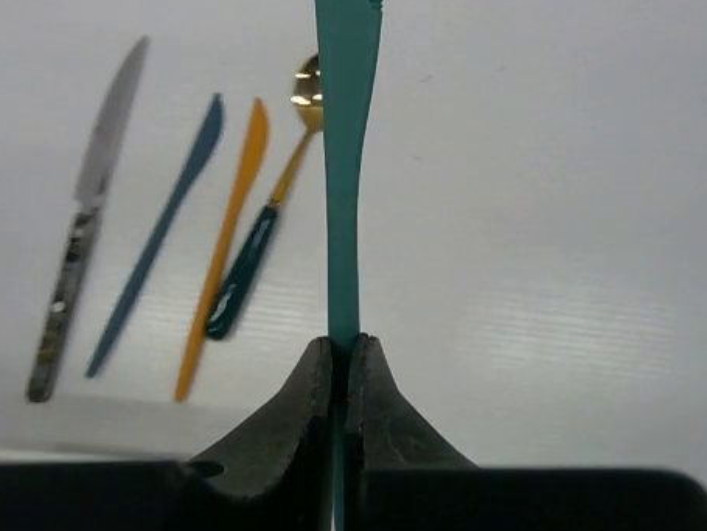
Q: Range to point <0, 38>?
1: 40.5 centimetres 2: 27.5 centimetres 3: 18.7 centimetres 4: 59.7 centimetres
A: 1
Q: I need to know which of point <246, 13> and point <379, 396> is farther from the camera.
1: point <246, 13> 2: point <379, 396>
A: 1
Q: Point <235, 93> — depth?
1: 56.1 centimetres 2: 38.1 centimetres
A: 2
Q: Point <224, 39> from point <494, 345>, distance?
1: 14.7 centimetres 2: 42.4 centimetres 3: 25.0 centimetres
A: 3
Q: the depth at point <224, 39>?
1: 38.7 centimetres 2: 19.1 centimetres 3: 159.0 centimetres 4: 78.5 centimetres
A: 1
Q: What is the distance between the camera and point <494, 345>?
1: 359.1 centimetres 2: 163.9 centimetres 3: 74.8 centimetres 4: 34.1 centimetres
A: 4
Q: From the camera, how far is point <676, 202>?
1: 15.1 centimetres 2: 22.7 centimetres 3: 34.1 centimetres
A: 3
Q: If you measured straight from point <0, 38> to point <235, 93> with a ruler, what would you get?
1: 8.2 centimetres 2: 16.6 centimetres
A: 2
